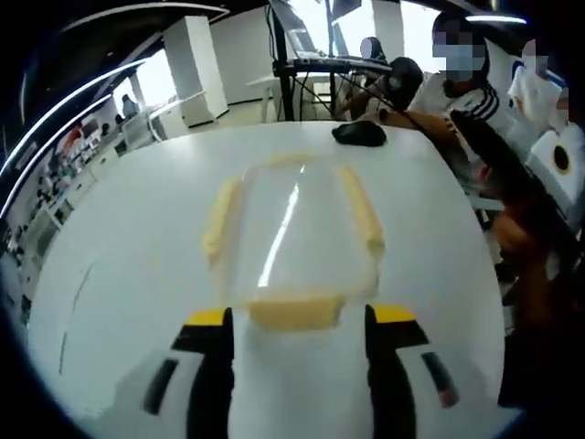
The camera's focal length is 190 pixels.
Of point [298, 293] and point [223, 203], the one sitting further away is point [223, 203].
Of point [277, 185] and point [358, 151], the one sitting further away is point [358, 151].
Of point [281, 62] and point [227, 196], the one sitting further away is point [281, 62].
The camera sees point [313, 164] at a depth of 0.26 meters.
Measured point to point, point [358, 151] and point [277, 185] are 0.14 meters apart.
